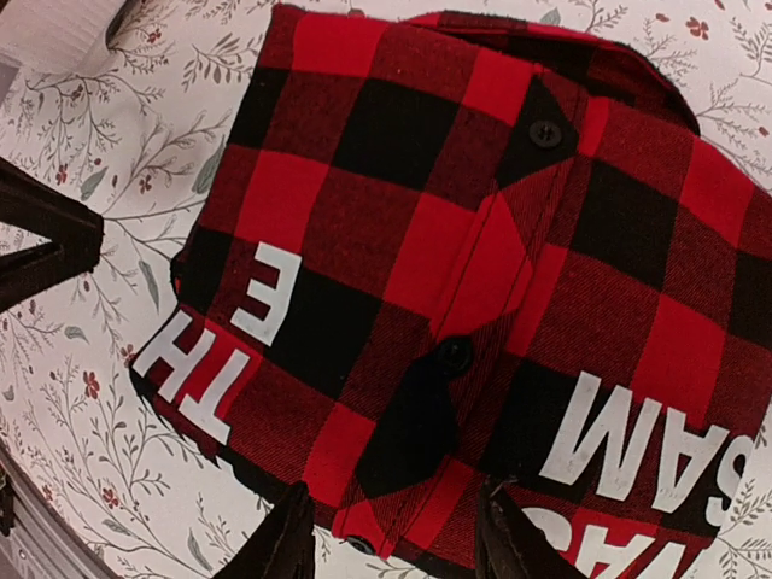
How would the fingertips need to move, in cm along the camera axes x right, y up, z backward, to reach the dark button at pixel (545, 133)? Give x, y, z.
5.4, 10.7, -3.8

